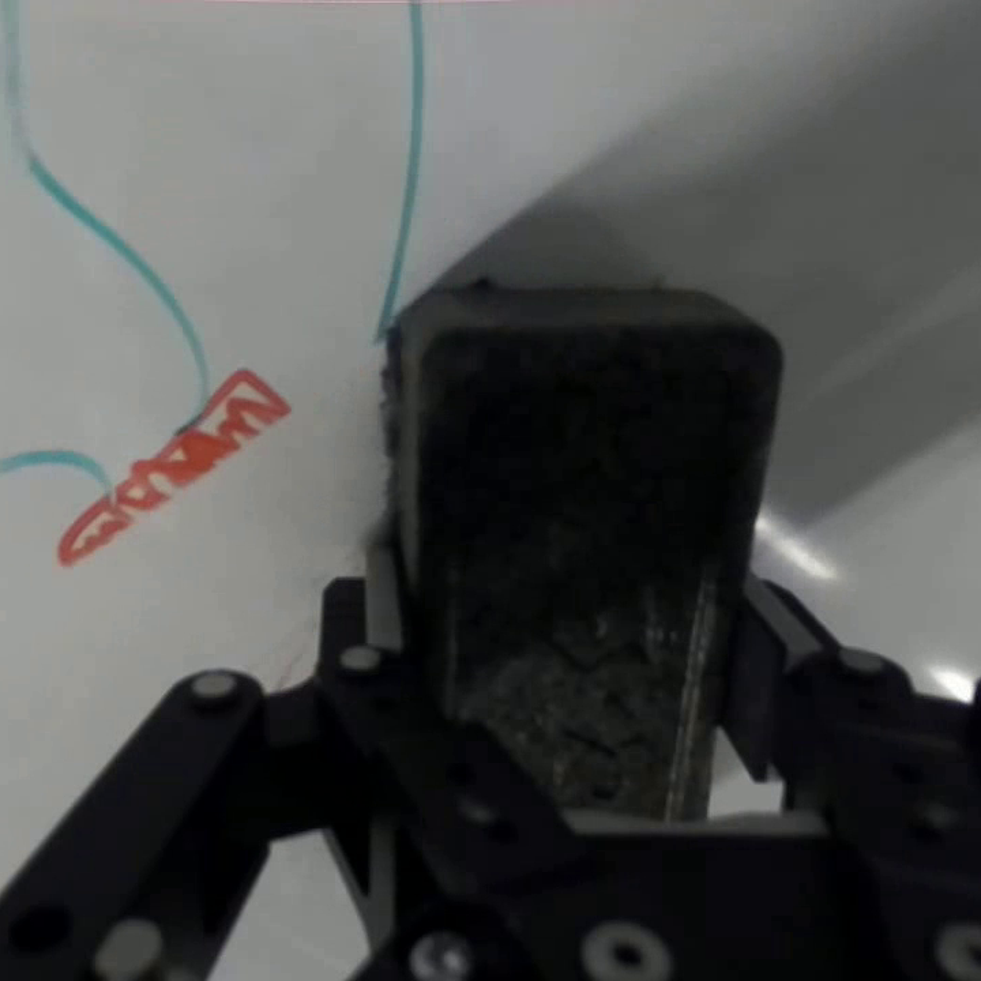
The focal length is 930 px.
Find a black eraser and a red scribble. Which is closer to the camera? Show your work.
Black eraser: pixel (590, 491), depth ≈ 12.8 cm
Red scribble: pixel (176, 465), depth ≈ 15.0 cm
Depths: 12.8 < 15.0
Answer: black eraser
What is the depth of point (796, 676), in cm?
12.3
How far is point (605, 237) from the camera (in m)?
0.145
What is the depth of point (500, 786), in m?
0.094
